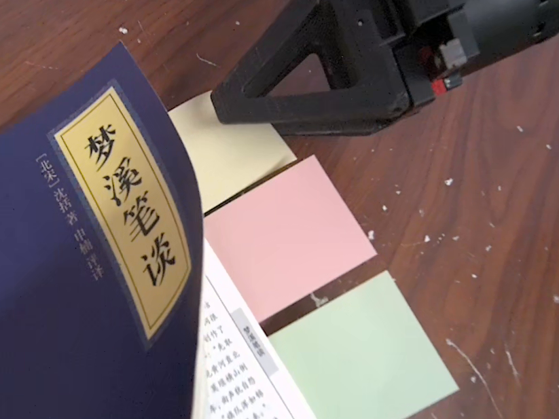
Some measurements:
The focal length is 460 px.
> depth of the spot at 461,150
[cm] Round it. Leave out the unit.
32
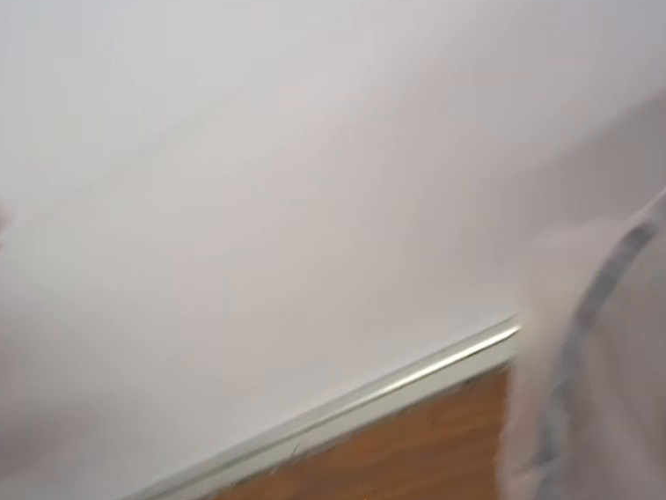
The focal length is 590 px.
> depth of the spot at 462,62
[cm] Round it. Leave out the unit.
36
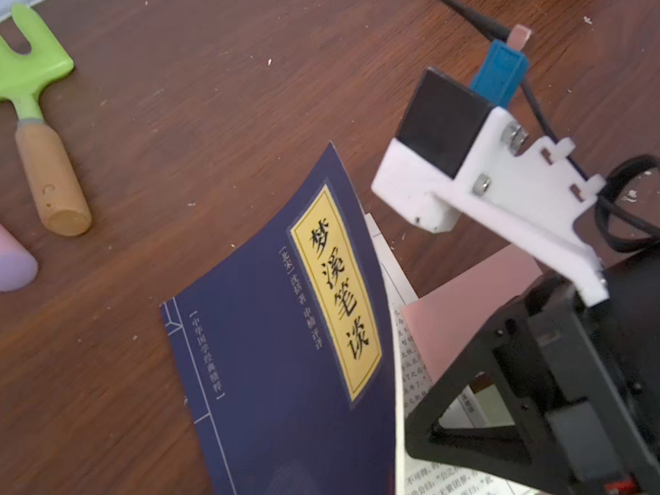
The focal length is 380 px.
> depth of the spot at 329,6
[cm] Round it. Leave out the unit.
36
